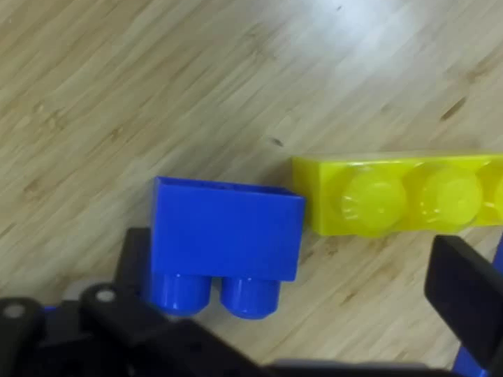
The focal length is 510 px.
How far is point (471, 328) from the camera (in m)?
0.136
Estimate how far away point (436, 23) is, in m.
0.249
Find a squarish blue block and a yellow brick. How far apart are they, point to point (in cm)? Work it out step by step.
Squarish blue block: pixel (229, 231), depth ≈ 21.6 cm
Yellow brick: pixel (411, 195), depth ≈ 20.4 cm
Offset in the image plane ≈ 7.3 cm
Depth offset = 21.6 - 20.4 = 1.2 cm
Total distance = sqrt(offset in the image plane^2 + depth offset^2) = sqrt(7.3^2 + 1.2^2) = 7.4 cm
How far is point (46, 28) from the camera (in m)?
0.223
